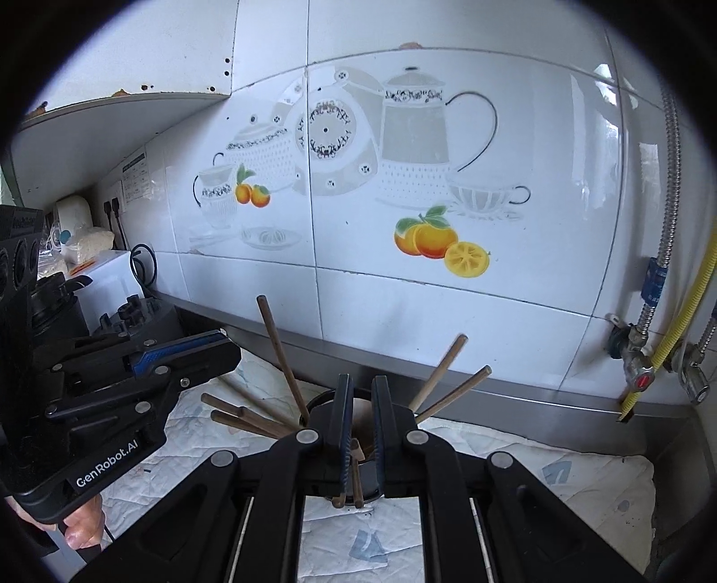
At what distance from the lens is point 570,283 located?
219mm

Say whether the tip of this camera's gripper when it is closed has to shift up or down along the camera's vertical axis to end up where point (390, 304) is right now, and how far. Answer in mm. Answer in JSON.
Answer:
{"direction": "up", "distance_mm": 43}

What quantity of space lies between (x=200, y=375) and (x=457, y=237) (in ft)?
0.798

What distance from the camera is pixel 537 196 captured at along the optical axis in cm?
19.9

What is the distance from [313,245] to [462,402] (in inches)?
10.36

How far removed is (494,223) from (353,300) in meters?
0.186

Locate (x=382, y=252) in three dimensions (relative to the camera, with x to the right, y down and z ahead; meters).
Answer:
(0.025, -0.061, 0.292)

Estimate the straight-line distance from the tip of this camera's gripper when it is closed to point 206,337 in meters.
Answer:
0.092

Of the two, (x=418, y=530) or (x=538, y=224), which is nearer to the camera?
(x=538, y=224)

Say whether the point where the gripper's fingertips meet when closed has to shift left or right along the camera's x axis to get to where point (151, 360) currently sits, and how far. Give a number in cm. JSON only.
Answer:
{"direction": "left", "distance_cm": 10.5}

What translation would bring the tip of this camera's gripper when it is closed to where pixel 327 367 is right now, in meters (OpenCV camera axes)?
(-0.046, 0.043, 0.244)

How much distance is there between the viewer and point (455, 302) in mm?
284

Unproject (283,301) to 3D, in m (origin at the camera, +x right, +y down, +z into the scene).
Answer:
(-0.109, -0.012, 0.385)

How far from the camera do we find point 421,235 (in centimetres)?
26.5

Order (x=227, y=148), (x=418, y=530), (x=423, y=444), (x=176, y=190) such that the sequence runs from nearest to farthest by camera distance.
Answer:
1. (x=423, y=444)
2. (x=418, y=530)
3. (x=227, y=148)
4. (x=176, y=190)

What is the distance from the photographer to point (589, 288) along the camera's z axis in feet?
0.690

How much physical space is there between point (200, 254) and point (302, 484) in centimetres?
46.5

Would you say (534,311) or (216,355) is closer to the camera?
(216,355)

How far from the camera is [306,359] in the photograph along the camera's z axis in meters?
0.383

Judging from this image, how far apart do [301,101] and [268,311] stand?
23.5 centimetres

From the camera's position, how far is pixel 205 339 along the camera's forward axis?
138 mm

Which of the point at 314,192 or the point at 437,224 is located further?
the point at 314,192

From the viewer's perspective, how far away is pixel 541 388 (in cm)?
27.9

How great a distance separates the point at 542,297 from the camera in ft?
0.784

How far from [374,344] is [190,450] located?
0.324m

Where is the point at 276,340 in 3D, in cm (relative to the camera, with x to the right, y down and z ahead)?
(-6.9, 2.5, 21.8)

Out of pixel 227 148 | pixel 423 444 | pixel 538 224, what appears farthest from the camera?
pixel 227 148
